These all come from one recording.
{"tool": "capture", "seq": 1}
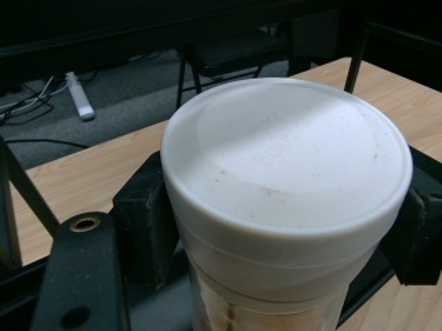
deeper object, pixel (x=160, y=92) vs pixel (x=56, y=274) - pixel (x=160, y=92)
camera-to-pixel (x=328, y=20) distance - 1.2 m
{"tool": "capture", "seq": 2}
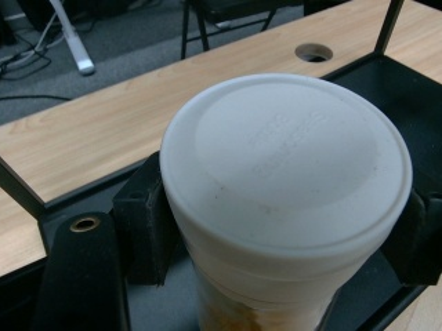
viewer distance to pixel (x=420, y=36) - 0.4 m
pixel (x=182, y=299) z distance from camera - 0.2 m
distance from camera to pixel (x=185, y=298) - 0.2 m
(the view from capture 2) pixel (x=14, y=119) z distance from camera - 1.3 m
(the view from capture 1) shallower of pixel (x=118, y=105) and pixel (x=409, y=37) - pixel (x=409, y=37)
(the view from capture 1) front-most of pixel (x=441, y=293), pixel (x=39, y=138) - pixel (x=441, y=293)
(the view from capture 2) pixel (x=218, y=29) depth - 1.5 m
